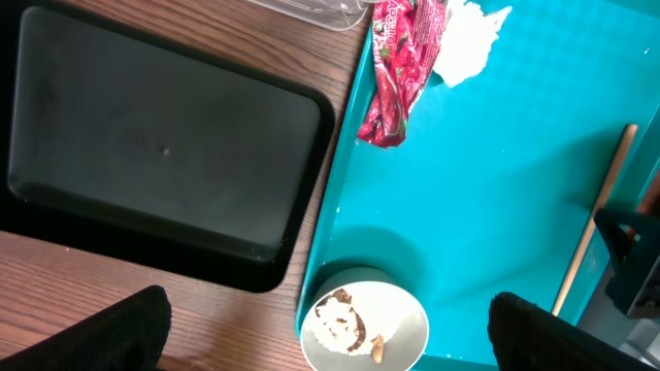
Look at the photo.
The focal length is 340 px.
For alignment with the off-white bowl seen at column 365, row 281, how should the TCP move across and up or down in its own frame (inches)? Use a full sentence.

The alignment correction needed for the off-white bowl seen at column 365, row 281 in the tool frame is 1.3 inches to the right and 5.6 inches down.

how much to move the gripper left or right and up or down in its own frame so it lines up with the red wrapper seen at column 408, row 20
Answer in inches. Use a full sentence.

To line the gripper up with the red wrapper seen at column 408, row 20 in its own frame, it should move 2.3 inches to the right and 2.9 inches up.

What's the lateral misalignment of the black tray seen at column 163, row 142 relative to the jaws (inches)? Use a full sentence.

The horizontal offset in the image from the tool tip to the black tray seen at column 163, row 142 is 5.8 inches to the left.

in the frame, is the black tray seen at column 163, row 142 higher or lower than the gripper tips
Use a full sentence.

In the frame, the black tray seen at column 163, row 142 appears higher than the gripper tips.

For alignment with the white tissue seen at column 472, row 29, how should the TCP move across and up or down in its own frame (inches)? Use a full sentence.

The sideways and vertical offset from the gripper's axis to the white tissue seen at column 472, row 29 is 4.2 inches to the right and 2.7 inches up.

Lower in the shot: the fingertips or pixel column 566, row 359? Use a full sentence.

In the shot, pixel column 566, row 359 appears lower than the fingertips.

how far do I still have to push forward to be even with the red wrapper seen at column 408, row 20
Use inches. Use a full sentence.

Depth-wise, along the approach, the red wrapper seen at column 408, row 20 lies in front of the fingers by 8.4 inches.

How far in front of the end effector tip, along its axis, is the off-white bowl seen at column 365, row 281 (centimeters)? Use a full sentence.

Along the tool axis, the off-white bowl seen at column 365, row 281 sits beyond the tool tip by 16.8 centimeters.

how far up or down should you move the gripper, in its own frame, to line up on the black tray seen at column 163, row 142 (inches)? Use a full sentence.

The TCP, moving up or down in the gripper's own frame to center on the black tray seen at column 163, row 142, needs to go 0.9 inches down.

